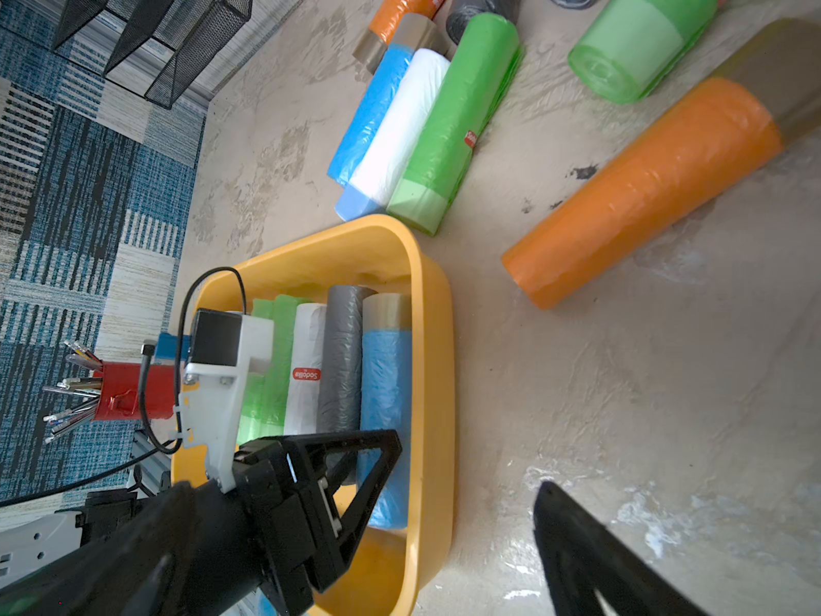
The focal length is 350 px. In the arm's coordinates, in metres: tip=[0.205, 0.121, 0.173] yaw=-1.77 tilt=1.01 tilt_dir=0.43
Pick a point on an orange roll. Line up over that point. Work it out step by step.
Orange roll: at (714, 139)
Where the gripper would land: (549, 456)
Error right in the picture ≈ 0.099 m
Error up in the picture ≈ 0.133 m
Picture right, in the arm's axes = (cos(yaw), sin(yaw)) = (cos(-1.77), sin(-1.77)) = (-0.198, -0.980)
Picture up, in the arm's axes = (-sin(yaw), cos(yaw)) = (0.980, -0.198)
Move = error right × picture right + error up × picture up = 0.099 × (-0.198, -0.980) + 0.133 × (0.980, -0.198) = (0.111, -0.123) m
New position = tip + move = (0.205, 0.121) + (0.111, -0.123) = (0.316, -0.002) m
Distance to move = √(0.111² + (-0.123)²) = 0.166 m
Lined up already (within 0.02 m)? 0.166 ≥ 0.02, so no
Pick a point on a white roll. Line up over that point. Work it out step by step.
White roll: at (310, 315)
Where the gripper would land: (549, 456)
Error right in the picture ≈ -0.178 m
Error up in the picture ≈ 0.105 m
Picture right, in the arm's axes = (cos(yaw), sin(yaw)) = (cos(-1.77), sin(-1.77)) = (-0.198, -0.980)
Picture up, in the arm's axes = (-sin(yaw), cos(yaw)) = (0.980, -0.198)
Move = error right × picture right + error up × picture up = -0.178 × (-0.198, -0.980) + 0.105 × (0.980, -0.198) = (0.138, 0.154) m
New position = tip + move = (0.205, 0.121) + (0.138, 0.154) = (0.343, 0.275) m
Distance to move = √(0.138² + 0.154²) = 0.207 m
Lined up already (within 0.02 m)? 0.207 ≥ 0.02, so no
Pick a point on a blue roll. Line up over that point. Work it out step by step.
Blue roll: at (386, 82)
Where the gripper would land: (549, 456)
Error right in the picture ≈ -0.086 m
Error up in the picture ≈ 0.295 m
Picture right, in the arm's axes = (cos(yaw), sin(yaw)) = (cos(-1.77), sin(-1.77)) = (-0.198, -0.980)
Picture up, in the arm's axes = (-sin(yaw), cos(yaw)) = (0.980, -0.198)
Move = error right × picture right + error up × picture up = -0.086 × (-0.198, -0.980) + 0.295 × (0.980, -0.198) = (0.306, 0.026) m
New position = tip + move = (0.205, 0.121) + (0.306, 0.026) = (0.511, 0.147) m
Distance to move = √(0.306² + 0.026²) = 0.307 m
Lined up already (within 0.02 m)? 0.307 ≥ 0.02, so no
